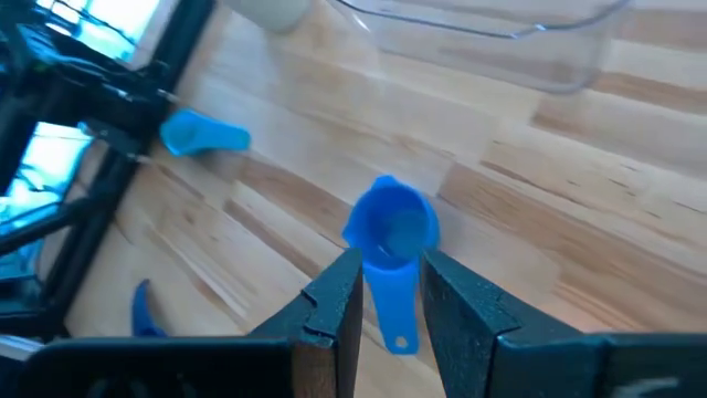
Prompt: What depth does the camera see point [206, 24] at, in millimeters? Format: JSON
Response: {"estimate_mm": 569}

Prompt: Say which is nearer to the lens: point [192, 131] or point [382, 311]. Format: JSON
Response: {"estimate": "point [382, 311]"}

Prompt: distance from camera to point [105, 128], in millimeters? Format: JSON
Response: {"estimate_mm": 529}

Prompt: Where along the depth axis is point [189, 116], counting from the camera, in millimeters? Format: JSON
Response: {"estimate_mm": 491}

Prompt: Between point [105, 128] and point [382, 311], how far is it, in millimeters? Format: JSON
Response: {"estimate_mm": 504}

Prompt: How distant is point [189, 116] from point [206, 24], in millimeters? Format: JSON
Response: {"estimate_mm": 184}

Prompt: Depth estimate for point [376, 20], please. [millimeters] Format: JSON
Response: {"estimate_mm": 407}

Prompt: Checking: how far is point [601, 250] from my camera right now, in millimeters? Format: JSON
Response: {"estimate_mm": 265}

